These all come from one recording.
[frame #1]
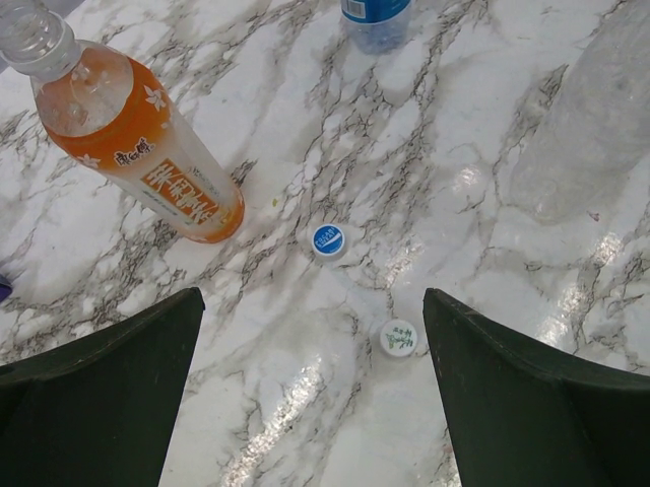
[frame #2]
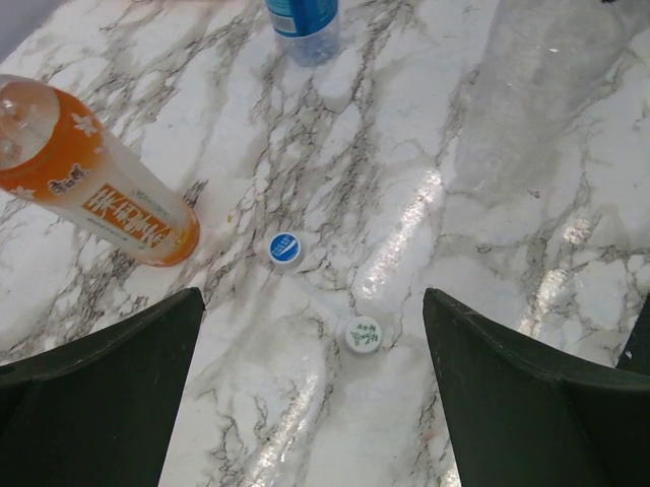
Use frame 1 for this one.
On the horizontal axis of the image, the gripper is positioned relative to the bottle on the right.
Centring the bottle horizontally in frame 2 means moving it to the right.
